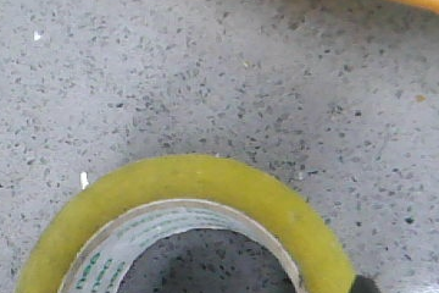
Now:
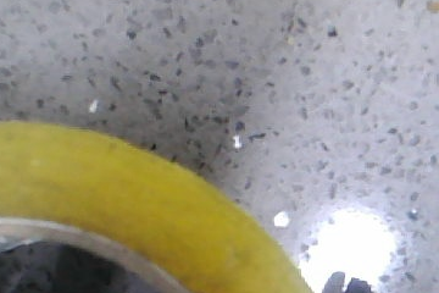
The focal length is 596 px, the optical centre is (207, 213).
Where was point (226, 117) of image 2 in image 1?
[294, 162]
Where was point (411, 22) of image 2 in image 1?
[405, 107]
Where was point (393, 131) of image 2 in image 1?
[395, 170]
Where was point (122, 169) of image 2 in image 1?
[240, 175]
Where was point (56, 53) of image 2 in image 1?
[197, 126]
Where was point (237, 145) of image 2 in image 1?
[300, 178]
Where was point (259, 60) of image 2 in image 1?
[313, 129]
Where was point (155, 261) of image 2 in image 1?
[254, 219]
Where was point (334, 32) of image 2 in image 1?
[359, 113]
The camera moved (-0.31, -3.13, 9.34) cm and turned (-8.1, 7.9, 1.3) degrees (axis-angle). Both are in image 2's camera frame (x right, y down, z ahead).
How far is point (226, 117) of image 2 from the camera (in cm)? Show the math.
Same point in image 1: (294, 162)
Lens distortion: small
With the camera's turn undone = (294, 162) rotated by (8.1, -7.9, -1.3) degrees = (210, 75)
Parallax in y = 75 − 117 = -42 px
Pixels from centre = 75 − 213 = -138 px
Depth = (focal length × move down − pixels from centre × move ahead) ÷ parallax = (596 × (-3.13) − (-138) × 9.34) ÷ (-42) = (-1865.48 − (-1288.92)) ÷ (-42) = -576.56 ÷ (-42) = 13.7 cm
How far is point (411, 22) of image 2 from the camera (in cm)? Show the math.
Same point in image 1: (405, 107)
Lens distortion: small
With the camera's turn undone = (405, 107) rotated by (8.1, -7.9, -1.3) degrees = (319, 19)
Parallax in x = 319 − 411 = -92 px
Pixels from centre = 319 − 207 = 112 px
Depth = (focal length × move right − pixels from centre × move ahead) ÷ parallax = (596 × (-0.31) − 112 × 9.34) ÷ (-92) = (-184.76 − 1046.08) ÷ (-92) = -1230.84 ÷ (-92) = 13.4 cm
